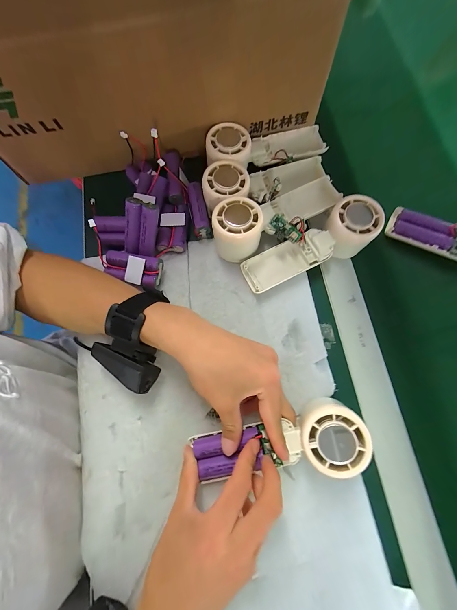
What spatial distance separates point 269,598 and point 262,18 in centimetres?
51.2

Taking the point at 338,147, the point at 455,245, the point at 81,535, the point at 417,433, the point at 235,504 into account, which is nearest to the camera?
the point at 235,504

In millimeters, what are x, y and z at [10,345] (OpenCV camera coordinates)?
(-197, 37, 228)

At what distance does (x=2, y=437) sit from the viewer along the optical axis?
0.181 meters

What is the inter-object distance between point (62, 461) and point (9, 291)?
0.545 feet

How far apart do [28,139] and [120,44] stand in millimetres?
159

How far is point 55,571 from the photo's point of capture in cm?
20.0

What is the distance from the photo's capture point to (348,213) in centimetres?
28.4

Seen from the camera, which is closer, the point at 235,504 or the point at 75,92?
the point at 235,504

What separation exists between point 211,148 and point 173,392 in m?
0.295

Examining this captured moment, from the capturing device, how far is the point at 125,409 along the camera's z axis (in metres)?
0.268

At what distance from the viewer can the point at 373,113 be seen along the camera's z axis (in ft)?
1.354

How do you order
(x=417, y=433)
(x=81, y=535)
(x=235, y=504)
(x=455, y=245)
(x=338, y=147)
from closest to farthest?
(x=235, y=504), (x=81, y=535), (x=455, y=245), (x=417, y=433), (x=338, y=147)

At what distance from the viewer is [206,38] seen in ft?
0.745

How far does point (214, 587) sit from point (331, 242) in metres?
0.324

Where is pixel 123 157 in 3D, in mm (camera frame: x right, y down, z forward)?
(-140, -197, 339)

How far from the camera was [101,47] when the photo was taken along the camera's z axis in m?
0.212

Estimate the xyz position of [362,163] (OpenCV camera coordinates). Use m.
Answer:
(0.249, -0.263, 0.471)

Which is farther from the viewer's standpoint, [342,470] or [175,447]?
[175,447]

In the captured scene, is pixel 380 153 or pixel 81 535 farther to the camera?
pixel 380 153

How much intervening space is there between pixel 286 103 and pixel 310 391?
1.139 feet

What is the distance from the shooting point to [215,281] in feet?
1.025

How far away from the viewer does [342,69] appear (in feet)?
1.326
